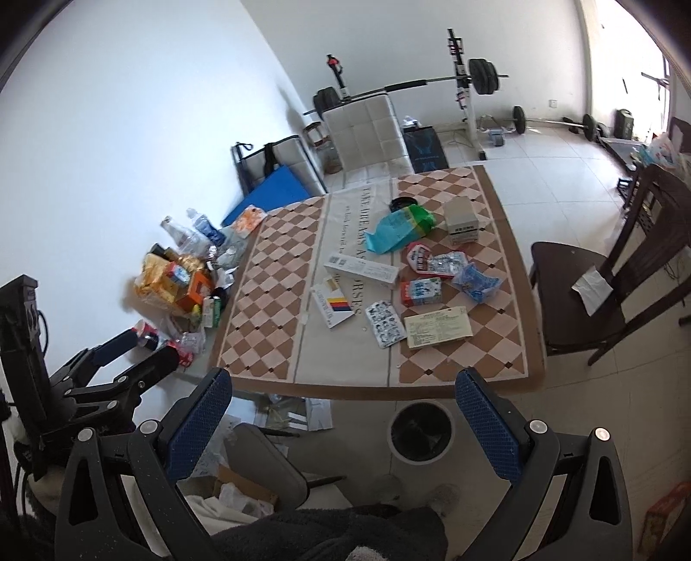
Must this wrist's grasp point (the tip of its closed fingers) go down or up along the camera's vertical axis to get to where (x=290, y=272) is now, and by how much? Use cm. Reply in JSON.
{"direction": "up", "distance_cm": 9.8}

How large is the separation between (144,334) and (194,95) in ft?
4.00

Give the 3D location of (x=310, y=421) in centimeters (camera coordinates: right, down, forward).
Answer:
(-16.8, 65.5, 124.1)

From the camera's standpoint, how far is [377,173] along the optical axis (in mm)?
1450

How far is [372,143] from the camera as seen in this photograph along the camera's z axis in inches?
54.68

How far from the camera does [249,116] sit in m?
1.41

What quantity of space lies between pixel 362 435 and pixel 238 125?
6.158 ft

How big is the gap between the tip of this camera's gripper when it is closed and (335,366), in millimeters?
471

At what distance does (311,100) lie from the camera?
6.870ft

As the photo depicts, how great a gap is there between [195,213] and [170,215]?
0.439ft

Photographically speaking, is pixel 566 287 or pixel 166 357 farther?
pixel 566 287

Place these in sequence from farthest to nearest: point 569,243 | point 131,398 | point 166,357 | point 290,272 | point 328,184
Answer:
point 328,184 > point 569,243 > point 290,272 > point 166,357 > point 131,398

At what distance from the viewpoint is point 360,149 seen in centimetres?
142.7

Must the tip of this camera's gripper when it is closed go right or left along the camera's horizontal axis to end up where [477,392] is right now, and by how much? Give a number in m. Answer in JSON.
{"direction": "right", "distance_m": 0.050}

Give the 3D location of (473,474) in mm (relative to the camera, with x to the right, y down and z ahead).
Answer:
(564, 785, 854)

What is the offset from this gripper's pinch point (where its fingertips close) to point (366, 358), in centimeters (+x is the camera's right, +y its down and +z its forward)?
(4.9, 10.6, 43.6)

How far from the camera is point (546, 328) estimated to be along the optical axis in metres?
0.71

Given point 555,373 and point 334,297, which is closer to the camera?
point 334,297

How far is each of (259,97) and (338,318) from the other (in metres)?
1.83

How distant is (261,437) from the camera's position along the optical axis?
85.8 centimetres

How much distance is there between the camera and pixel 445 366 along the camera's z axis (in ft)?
1.61

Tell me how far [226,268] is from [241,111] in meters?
1.18

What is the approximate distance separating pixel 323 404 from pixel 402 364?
88.5 centimetres

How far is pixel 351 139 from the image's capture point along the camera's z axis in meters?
1.38

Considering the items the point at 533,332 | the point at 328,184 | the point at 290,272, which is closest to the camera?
the point at 533,332

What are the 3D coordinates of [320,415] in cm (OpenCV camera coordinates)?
(-11.6, 62.0, 124.3)

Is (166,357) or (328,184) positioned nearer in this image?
(166,357)
